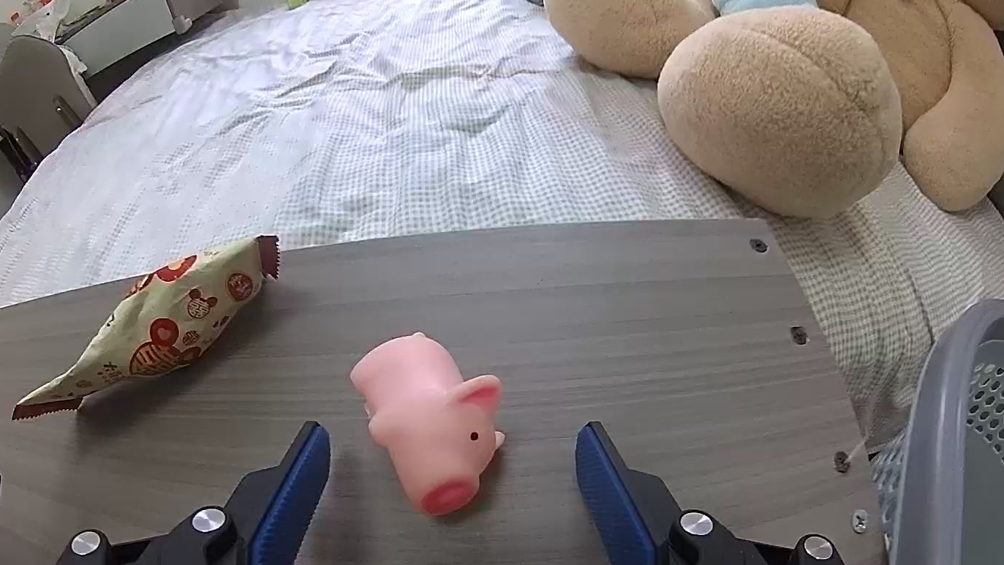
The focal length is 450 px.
> Would you mind estimating how wide the pink rubber pig at column 431, row 417 is?
[A] 6 centimeters
[B] 13 centimeters
[C] 3 centimeters
[C]
> Could you estimate how far the pink rubber pig at column 431, row 417 is from the camera?
[A] 6 centimeters
[B] 10 centimeters
[B]
